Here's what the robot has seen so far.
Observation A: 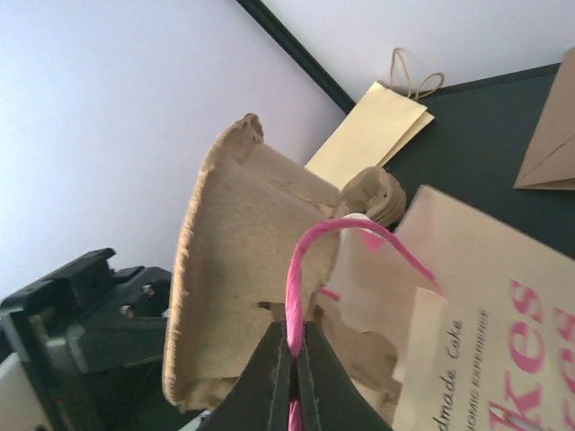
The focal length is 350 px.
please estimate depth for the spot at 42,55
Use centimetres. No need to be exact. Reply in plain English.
The z-distance from the camera to the spot at 42,55 is 61 centimetres.
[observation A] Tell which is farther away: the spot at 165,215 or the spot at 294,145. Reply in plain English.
Of the spot at 165,215 and the spot at 294,145, the one with the larger depth is the spot at 294,145.
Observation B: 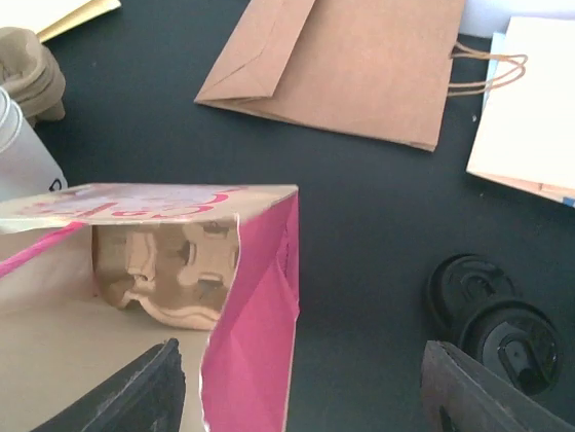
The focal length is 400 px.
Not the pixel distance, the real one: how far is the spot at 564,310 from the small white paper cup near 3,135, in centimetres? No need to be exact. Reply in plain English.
The direct distance between the spot at 564,310 and the small white paper cup near 3,135 works out to 54 centimetres.
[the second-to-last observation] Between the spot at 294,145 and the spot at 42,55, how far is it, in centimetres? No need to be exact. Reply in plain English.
Taking depth into account, the spot at 42,55 and the spot at 294,145 are 55 centimetres apart.
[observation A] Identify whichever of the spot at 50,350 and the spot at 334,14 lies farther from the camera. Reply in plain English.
For the spot at 50,350 versus the spot at 334,14, the deeper object is the spot at 334,14.
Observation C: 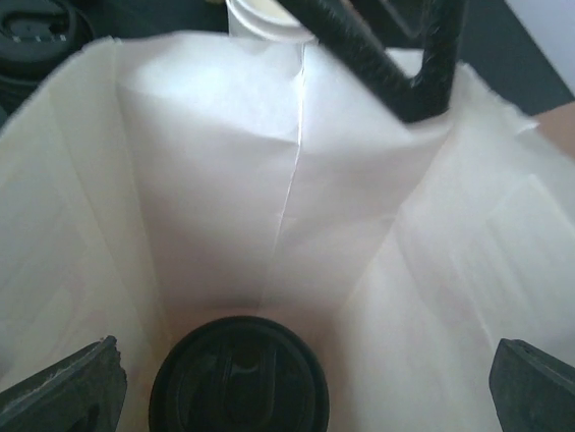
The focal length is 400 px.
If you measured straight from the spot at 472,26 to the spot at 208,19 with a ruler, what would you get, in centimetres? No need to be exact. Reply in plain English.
The distance from the spot at 472,26 to the spot at 208,19 is 35 centimetres.
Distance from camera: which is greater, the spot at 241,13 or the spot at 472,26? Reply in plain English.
Looking at the spot at 241,13 and the spot at 472,26, the one further back is the spot at 472,26.
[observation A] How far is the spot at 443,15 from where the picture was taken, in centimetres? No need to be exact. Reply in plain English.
The picture puts the spot at 443,15 at a depth of 60 centimetres.
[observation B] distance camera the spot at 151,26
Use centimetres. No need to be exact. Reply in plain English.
The range from the camera to the spot at 151,26 is 61 centimetres.
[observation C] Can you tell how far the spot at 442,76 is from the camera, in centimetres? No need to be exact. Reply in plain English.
The range from the camera to the spot at 442,76 is 12 centimetres.
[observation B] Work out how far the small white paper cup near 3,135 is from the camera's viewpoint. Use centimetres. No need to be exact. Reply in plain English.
The range from the camera to the small white paper cup near 3,135 is 36 centimetres.
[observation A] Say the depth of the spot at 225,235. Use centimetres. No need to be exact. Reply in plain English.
From where the picture was taken, the spot at 225,235 is about 9 centimetres away.
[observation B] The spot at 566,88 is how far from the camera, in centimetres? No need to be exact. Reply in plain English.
The spot at 566,88 has a depth from the camera of 46 centimetres.
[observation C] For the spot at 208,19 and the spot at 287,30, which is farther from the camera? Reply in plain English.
Of the spot at 208,19 and the spot at 287,30, the one farther from the camera is the spot at 208,19.
